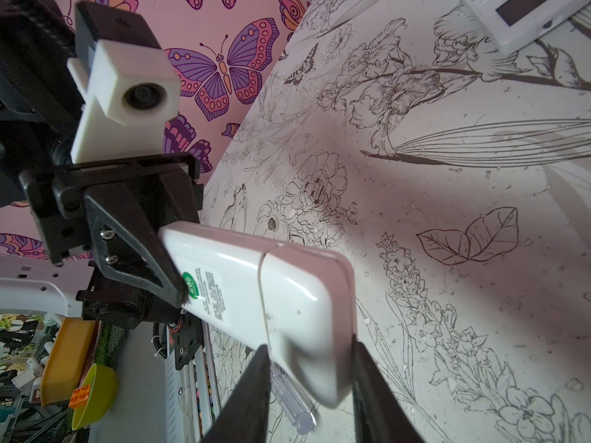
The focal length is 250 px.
[INFO] EE vertical move in image to aim at the battery cover @ [306, 306]: up
